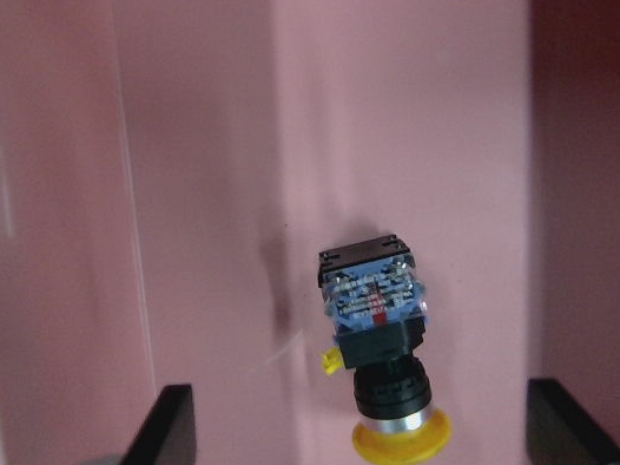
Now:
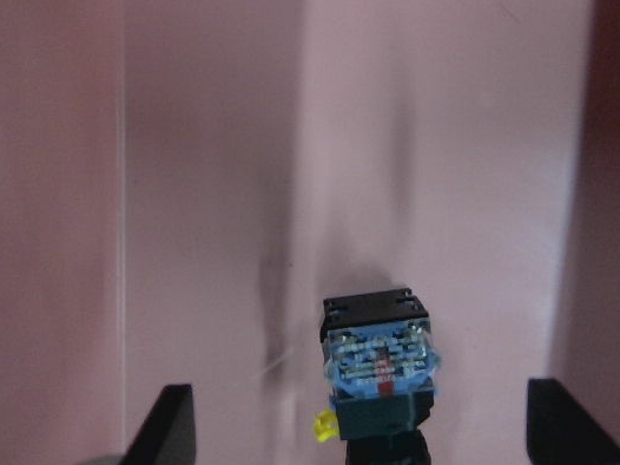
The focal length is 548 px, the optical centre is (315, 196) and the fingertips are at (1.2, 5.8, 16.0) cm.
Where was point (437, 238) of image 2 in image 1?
[414, 187]
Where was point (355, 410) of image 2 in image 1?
[355, 340]
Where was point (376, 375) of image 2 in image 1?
[370, 308]
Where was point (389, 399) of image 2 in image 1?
[384, 328]
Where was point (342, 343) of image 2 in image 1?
[337, 283]
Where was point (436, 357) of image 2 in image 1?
[421, 286]
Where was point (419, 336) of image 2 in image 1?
[404, 270]
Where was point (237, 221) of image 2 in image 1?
[235, 196]
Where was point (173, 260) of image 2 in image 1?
[182, 238]
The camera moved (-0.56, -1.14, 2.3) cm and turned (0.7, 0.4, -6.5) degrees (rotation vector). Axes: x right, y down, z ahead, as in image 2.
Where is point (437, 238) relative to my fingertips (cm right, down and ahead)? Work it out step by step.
Same point in image 1: (414, 187)
Lens distortion: small
With the camera's turn undone = (414, 187) rotated by (-0.7, -0.4, 6.5) degrees = (410, 205)
Parallax in y = 205 − 238 = -33 px
Pixels from centre = 205 − 196 = 9 px
Depth = (focal length × move down − pixels from centre × move ahead) / parallax = (548 × (-1.14) − 9 × 2.3) / (-33) = (-624.72 − 20.7) / (-33) = -645.42 / (-33) = 19.6 cm
Right of the camera = (x − centre x) × depth / focal length = (437 − 315) × 19.6 / 548 = 4.4 cm
Down from the camera = (y − centre y) × depth / focal length = (238 − 196) × 19.6 / 548 = 1.5 cm
Offset = (right, down, depth) − fingertips = (4.4, 1.5, 19.6) − (1.2, 5.8, 16.0) = (3.2, -4.3, 3.6) cm
Between the fingers? no
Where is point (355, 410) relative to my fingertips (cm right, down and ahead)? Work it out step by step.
Same point in image 1: (355, 340)
Lens distortion: small
With the camera's turn undone = (355, 340) rotated by (-0.7, -0.4, 6.5) degrees = (334, 351)
Parallax in y = 351 − 410 = -59 px
Pixels from centre = 351 − 196 = 155 px
Depth = (focal length × move down − pixels from centre × move ahead) / parallax = (548 × (-1.14) − 155 × 2.3) / (-59) = (-624.72 − 356.5) / (-59) = -981.22 / (-59) = 16.6 cm
Right of the camera = (x − centre x) × depth / focal length = (355 − 315) × 16.6 / 548 = 1.2 cm
Down from the camera = (y − centre y) × depth / focal length = (410 − 196) × 16.6 / 548 = 6.5 cm
Offset = (right, down, depth) − fingertips = (1.2, 6.5, 16.6) − (1.2, 5.8, 16.0) = (0.0, 0.7, 0.6) cm
Between the fingers? yes
